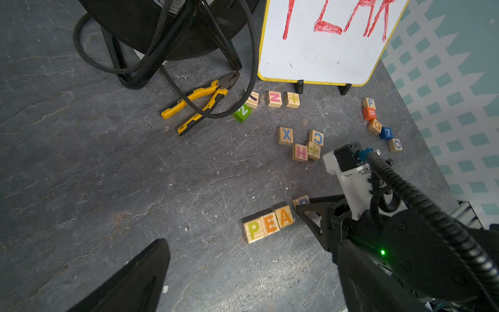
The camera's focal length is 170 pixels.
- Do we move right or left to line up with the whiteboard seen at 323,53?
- right
